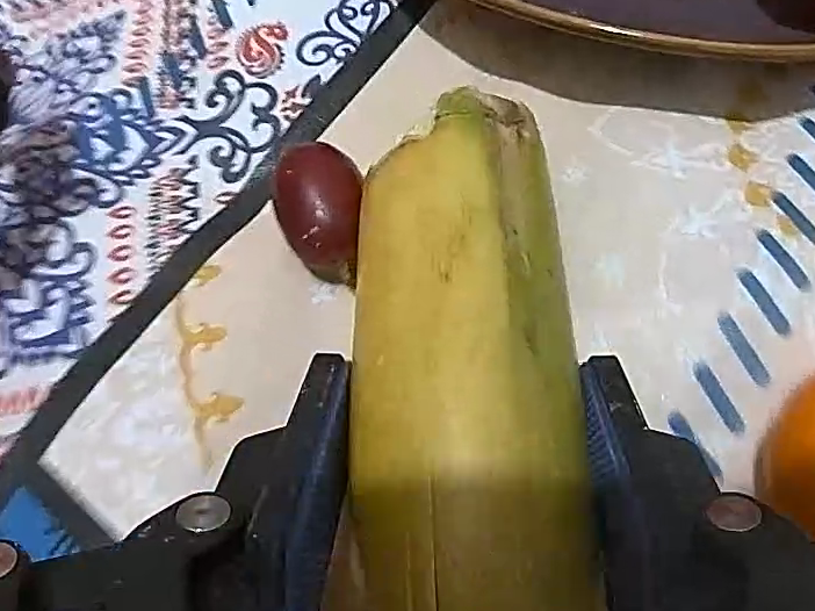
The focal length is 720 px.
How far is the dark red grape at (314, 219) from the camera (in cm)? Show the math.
Actual size ~ 2.5 cm
Endpoints: (310, 270), (322, 142)
Size in the image = sqrt((322 - 310)**2 + (270 - 142)**2) = 129 px
Distance = focal length * actual size / size in the image = 720 * 2.5 / 129 = 14.0 cm
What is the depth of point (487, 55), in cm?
16.4
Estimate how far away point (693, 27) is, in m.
0.145
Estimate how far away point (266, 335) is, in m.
0.132
